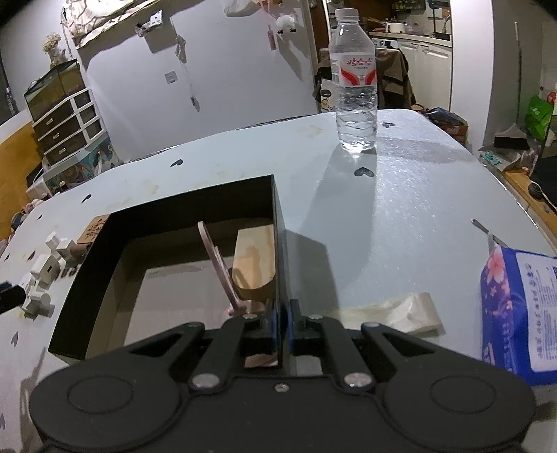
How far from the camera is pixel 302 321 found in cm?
10.0

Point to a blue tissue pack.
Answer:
(519, 314)

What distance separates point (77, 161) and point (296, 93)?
3.631 ft

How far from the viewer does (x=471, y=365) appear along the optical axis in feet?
0.17

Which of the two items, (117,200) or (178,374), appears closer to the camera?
(178,374)

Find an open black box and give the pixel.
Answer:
[273, 209]

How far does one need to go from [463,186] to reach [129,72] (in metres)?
1.40

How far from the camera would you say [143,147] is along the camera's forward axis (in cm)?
119.5

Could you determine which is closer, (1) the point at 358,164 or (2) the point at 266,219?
(2) the point at 266,219

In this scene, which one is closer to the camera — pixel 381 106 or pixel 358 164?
pixel 358 164

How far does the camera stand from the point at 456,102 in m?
1.32

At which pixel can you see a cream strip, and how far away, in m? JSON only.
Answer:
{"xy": [400, 310], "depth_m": 0.183}

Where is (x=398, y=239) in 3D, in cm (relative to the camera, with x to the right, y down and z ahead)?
(11.4, -0.1, 24.3)

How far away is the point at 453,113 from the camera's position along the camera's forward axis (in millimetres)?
1343

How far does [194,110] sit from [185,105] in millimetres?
55

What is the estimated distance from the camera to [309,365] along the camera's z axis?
15.8cm

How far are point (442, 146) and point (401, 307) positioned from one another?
1.066 feet

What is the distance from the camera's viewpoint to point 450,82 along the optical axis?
4.214 ft

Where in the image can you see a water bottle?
(357,87)

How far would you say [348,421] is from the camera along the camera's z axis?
0.138 ft

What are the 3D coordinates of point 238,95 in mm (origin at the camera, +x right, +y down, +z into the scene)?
(-215, -689, 1080)
